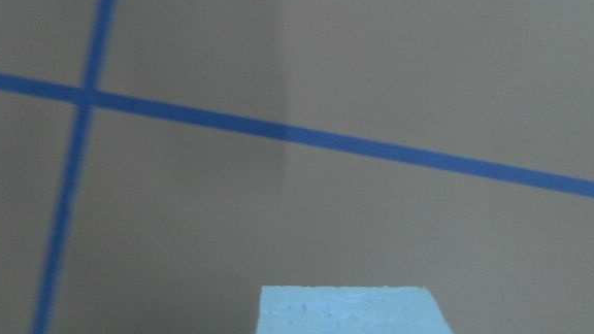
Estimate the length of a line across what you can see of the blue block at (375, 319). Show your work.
Real size ≈ 5.6 cm
Edges: (259, 319), (443, 319)
Apparent size = 443 − 259 = 184 px
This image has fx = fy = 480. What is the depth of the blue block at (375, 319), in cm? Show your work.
Depth = focal length × real size / apparent size = 480 × 5.6 / 184 = 14.6 cm
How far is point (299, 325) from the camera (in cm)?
13.7
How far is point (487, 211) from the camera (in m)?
0.285
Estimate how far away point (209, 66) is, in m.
0.276
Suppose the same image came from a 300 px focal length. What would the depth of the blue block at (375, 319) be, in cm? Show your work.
Depth = focal length × real size / apparent size = 300 × 5.6 / 184 = 9.1 cm
